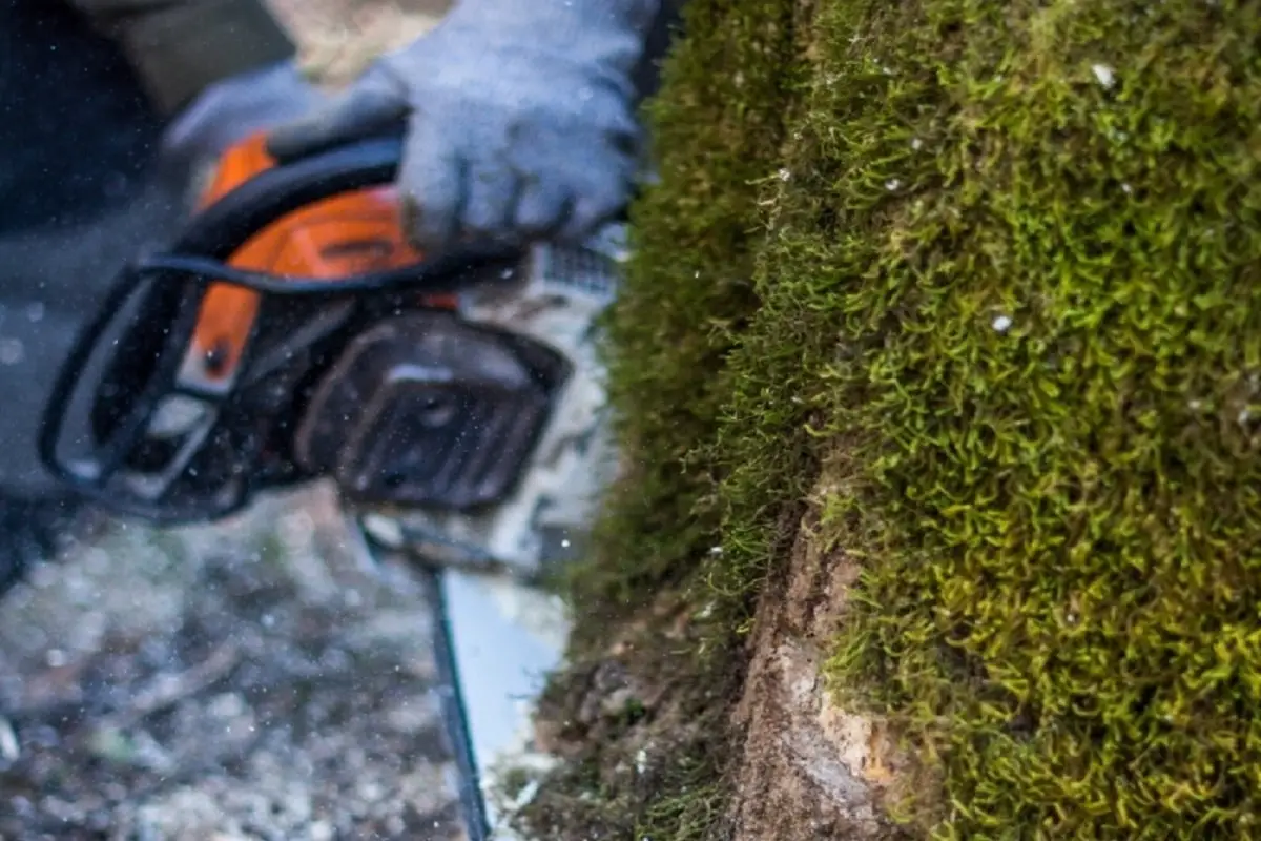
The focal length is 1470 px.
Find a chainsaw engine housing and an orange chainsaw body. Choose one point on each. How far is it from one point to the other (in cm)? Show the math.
Chainsaw engine housing: pixel (345, 370), depth ≈ 94.1 cm
Orange chainsaw body: pixel (291, 254), depth ≈ 93.6 cm
Offset in the image plane ≈ 8.0 cm
Depth offset = 94.1 - 93.6 = 0.5 cm
Straight-line distance = √(offset in the image plane² + depth offset²) = √(8.0² + 0.5²) = 8.0 cm
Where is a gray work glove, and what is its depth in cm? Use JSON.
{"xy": [238, 113], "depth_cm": 93.3}
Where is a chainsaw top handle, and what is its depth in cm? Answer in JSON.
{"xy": [295, 197], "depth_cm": 92.9}
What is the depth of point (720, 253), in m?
0.824
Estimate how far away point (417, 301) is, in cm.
93.9
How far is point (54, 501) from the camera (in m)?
0.946
